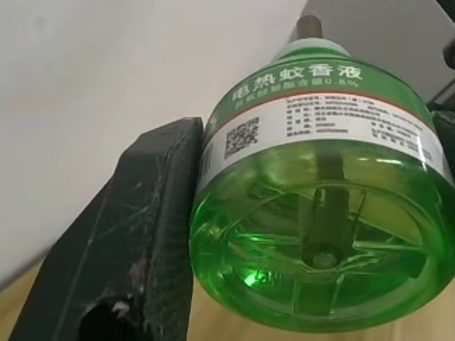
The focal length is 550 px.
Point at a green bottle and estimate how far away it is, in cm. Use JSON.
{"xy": [324, 224], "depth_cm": 7.9}
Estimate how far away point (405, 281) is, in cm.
8.6
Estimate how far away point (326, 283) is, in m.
0.09
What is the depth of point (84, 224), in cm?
6.7
